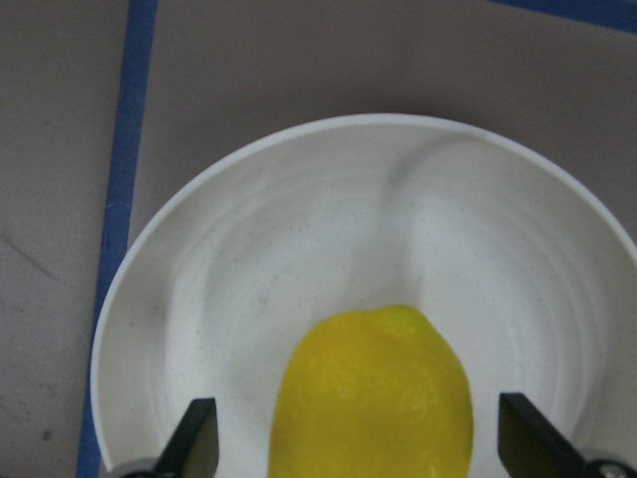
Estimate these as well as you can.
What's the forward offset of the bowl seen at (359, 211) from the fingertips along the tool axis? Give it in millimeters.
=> Close to 16 millimeters.
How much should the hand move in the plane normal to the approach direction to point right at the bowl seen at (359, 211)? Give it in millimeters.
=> It's 2 millimeters to the right and 66 millimeters up.
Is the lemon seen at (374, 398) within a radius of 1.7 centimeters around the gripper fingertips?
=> nope
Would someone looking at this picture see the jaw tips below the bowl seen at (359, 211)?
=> Yep.
